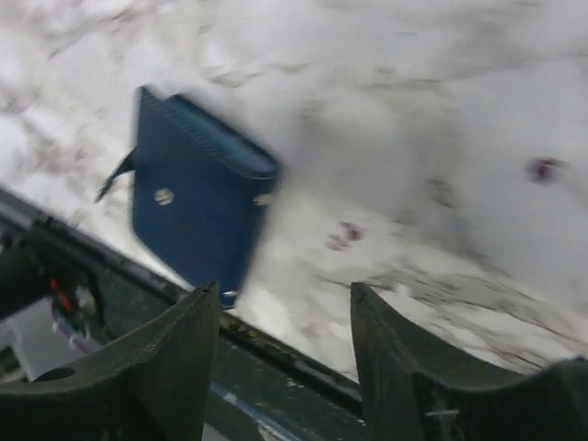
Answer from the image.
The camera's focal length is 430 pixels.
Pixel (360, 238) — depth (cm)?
18.4 cm, roughly.
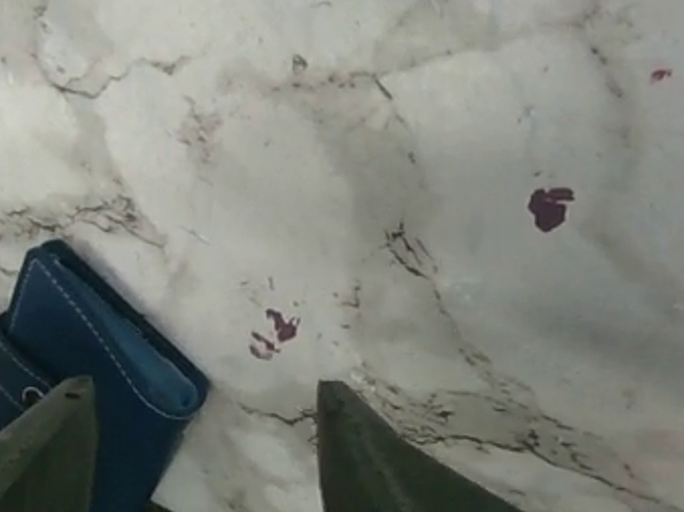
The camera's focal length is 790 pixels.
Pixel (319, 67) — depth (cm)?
17.1 cm, roughly.
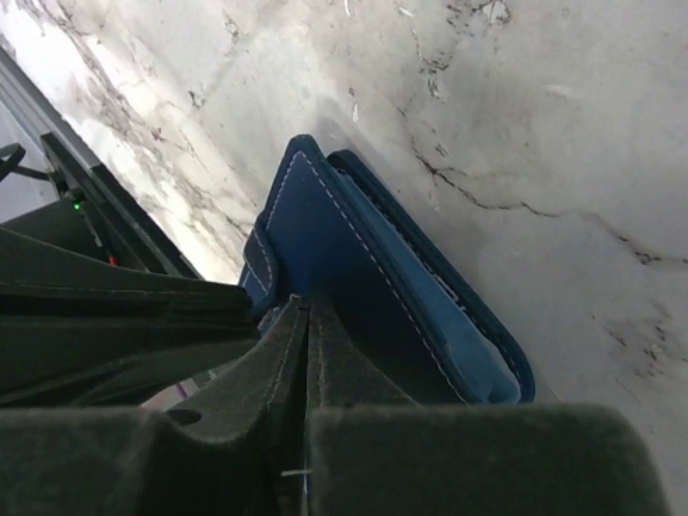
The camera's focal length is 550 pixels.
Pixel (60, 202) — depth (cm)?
38.8 cm, roughly.
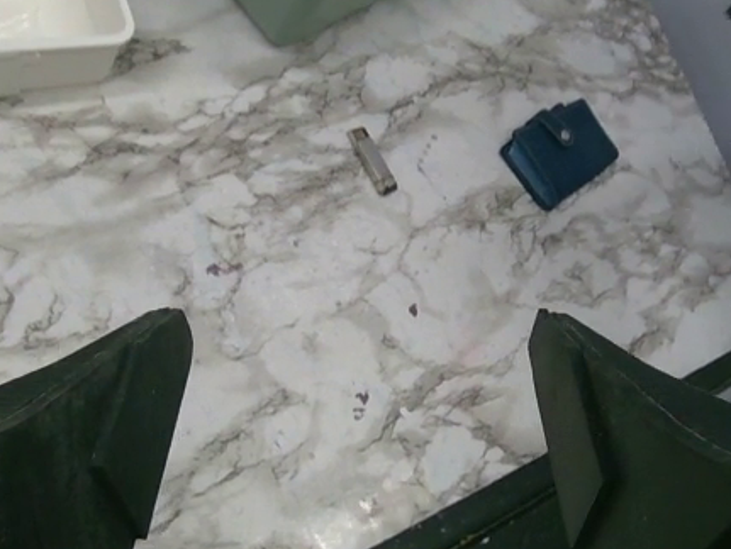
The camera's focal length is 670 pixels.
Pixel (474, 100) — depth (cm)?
59.3 cm, roughly.
